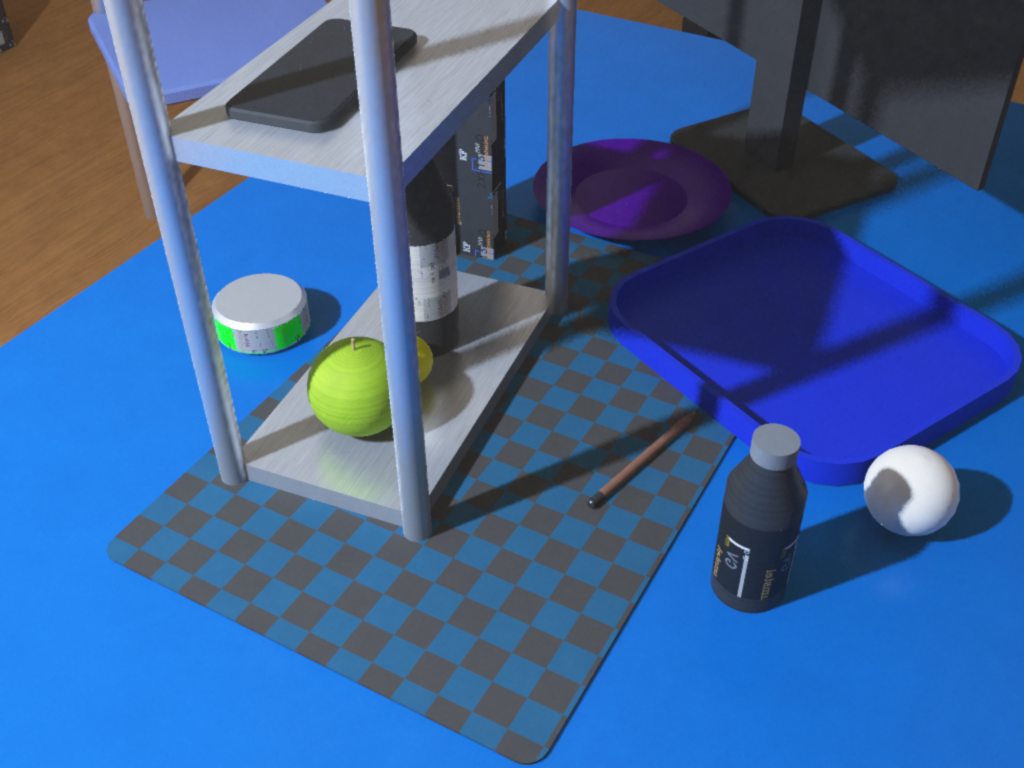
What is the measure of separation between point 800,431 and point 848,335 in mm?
144

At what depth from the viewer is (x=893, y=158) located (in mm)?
1267

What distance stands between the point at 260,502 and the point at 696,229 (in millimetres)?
520

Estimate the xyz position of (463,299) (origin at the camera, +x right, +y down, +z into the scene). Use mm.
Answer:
(-45, -78, 1034)

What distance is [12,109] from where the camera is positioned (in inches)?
112.67

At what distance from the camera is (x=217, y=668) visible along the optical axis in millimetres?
750

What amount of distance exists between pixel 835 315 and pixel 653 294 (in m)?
0.168

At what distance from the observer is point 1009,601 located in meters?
0.788

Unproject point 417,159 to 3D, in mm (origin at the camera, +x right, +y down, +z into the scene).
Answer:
(-57, -136, 680)

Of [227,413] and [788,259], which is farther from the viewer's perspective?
[788,259]

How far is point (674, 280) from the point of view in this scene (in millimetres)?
1079

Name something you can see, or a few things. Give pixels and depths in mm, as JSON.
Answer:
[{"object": "ball", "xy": [911, 490], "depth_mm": 794}, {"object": "monitor", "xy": [872, 74], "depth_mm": 1086}]

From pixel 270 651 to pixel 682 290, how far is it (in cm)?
52.2

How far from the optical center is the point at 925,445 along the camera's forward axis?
0.905 metres

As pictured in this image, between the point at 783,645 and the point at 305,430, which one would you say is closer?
the point at 783,645

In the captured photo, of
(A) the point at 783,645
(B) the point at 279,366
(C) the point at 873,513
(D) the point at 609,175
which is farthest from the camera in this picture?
(D) the point at 609,175

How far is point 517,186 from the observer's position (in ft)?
4.023

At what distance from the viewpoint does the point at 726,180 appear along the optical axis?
1194mm
